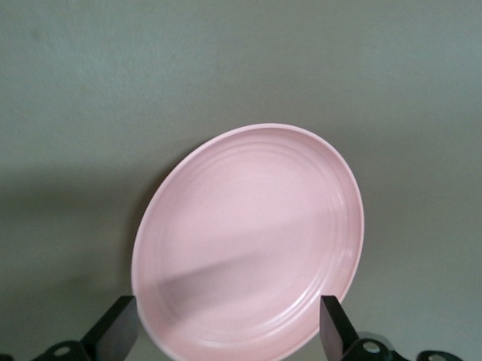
I need the approach-axis distance from the fingertips to the pink plate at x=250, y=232.
[a] 45 mm
[b] 91 mm
b

in my own camera frame should I move up or down so I'm pointing straight at the pink plate
[a] down
[b] up
b

Sideways distance, fingertips to the pink plate? Roughly is fine.
right by 12 mm

